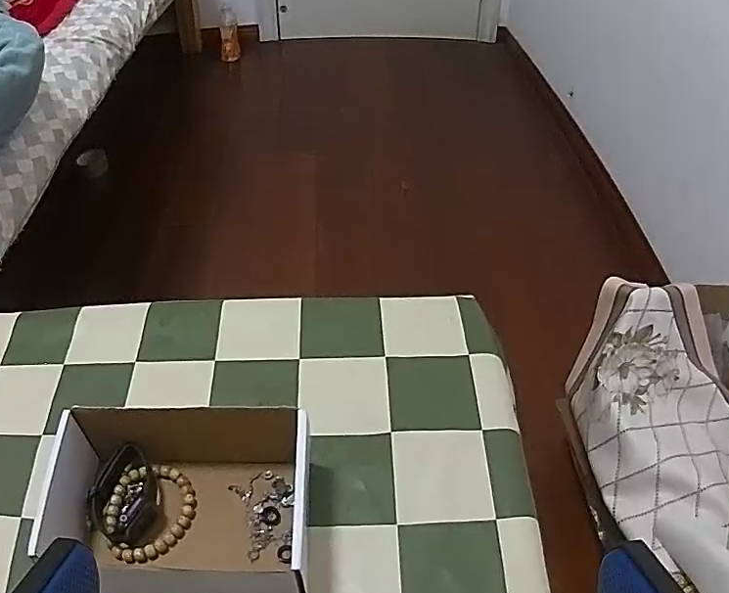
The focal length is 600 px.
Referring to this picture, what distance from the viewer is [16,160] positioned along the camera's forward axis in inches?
31.65

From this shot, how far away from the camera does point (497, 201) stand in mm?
1490

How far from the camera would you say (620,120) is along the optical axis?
136.4 cm

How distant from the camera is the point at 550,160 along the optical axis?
5.406ft

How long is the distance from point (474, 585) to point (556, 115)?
66.63 inches

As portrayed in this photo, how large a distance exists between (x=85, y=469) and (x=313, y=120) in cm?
149.5

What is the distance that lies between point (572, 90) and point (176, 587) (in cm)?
171.5

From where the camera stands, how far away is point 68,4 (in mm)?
1293

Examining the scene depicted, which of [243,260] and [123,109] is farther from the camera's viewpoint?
[123,109]

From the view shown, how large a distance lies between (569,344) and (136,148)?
1.30 metres

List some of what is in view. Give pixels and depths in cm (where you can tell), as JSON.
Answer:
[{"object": "wooden bead bracelet", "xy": [176, 521]}, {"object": "shallow open cardboard box", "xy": [49, 491], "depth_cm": 35.3}, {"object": "black band", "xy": [113, 481]}]

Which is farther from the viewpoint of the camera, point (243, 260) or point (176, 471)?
point (243, 260)

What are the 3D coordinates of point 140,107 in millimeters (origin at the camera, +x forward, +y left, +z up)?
(1848, 734, 647)

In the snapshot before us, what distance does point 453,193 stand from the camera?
1.50m

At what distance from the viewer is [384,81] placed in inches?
77.81

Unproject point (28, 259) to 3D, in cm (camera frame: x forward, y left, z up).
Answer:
(130.2, 80.8, 10.9)

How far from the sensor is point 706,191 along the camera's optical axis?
1.02 meters
